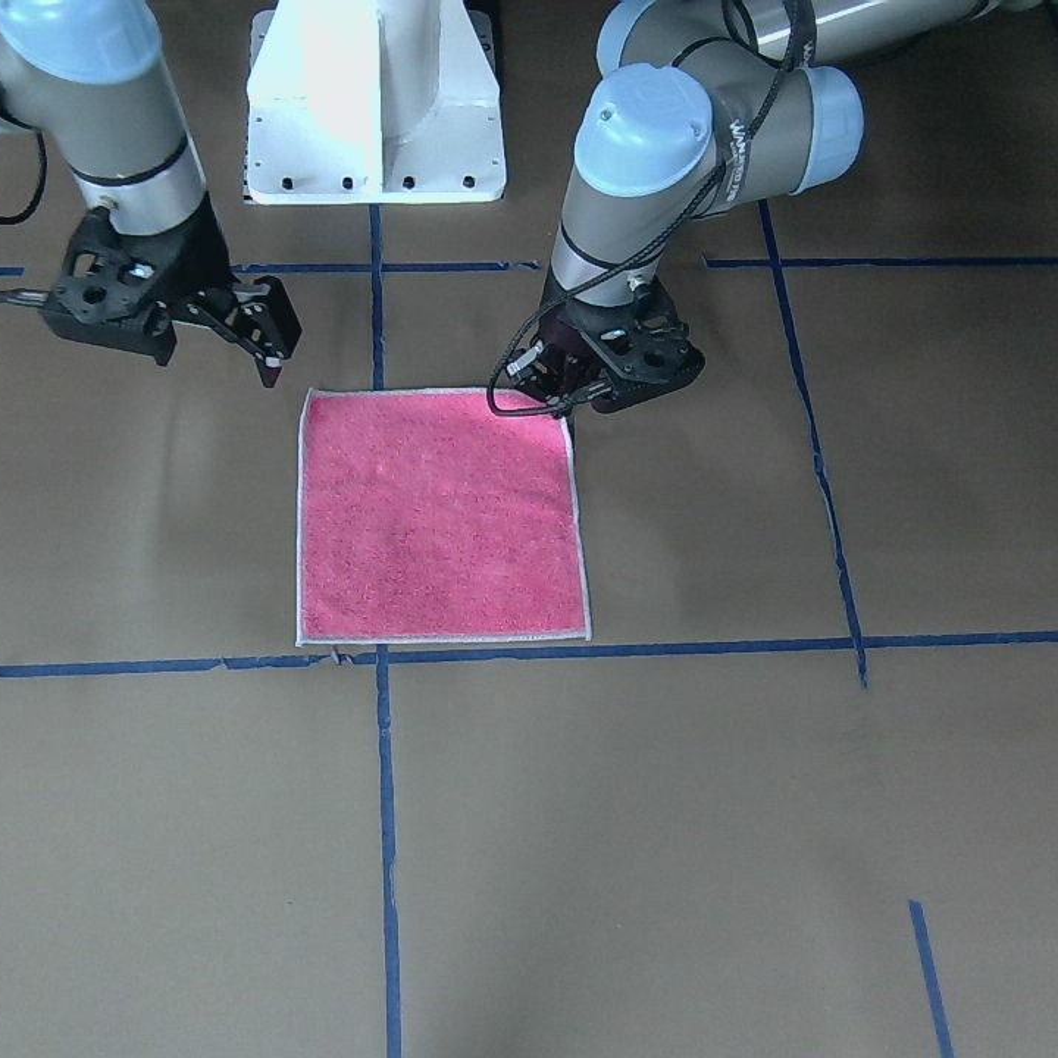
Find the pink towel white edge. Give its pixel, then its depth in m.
(428, 516), 0.885 m
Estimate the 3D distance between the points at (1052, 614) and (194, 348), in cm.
80.4
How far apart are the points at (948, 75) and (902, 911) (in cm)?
90.8
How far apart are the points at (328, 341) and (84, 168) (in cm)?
38.2
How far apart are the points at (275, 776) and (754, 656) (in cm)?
40.5
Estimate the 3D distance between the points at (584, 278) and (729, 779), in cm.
40.8
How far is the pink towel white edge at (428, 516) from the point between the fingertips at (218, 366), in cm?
21.8
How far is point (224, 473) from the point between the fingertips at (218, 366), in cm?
11.9
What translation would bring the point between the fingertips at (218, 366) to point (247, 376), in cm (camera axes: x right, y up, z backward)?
-0.4, 1.4, -13.7
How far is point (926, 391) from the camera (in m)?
0.966
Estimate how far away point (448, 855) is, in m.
0.773
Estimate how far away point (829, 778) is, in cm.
81.1
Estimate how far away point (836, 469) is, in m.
0.928
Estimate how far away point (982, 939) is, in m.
0.759
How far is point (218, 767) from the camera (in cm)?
79.2
